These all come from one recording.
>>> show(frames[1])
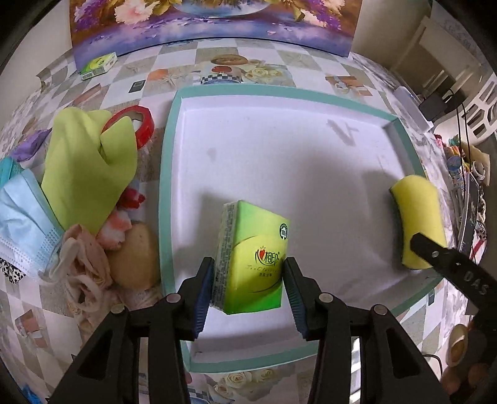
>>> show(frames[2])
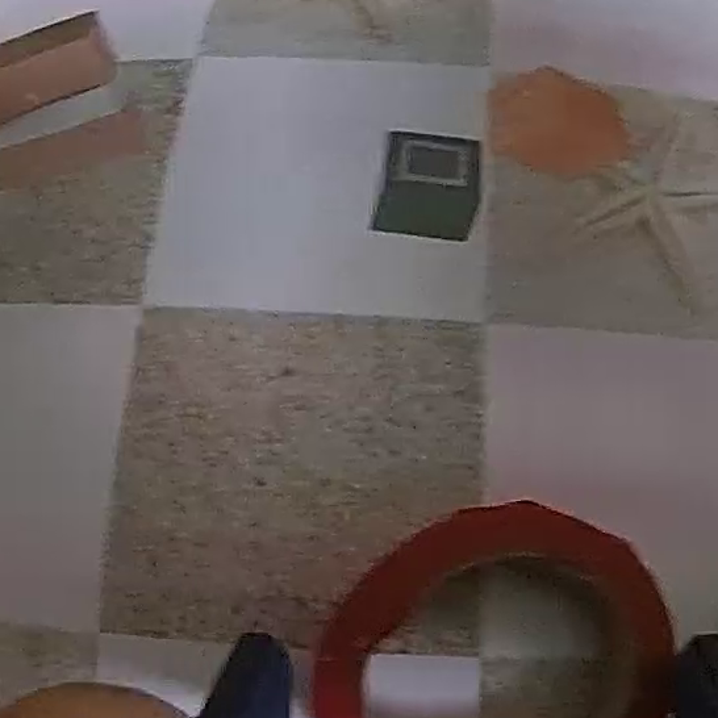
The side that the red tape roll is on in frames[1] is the left.
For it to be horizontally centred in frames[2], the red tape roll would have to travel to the left.
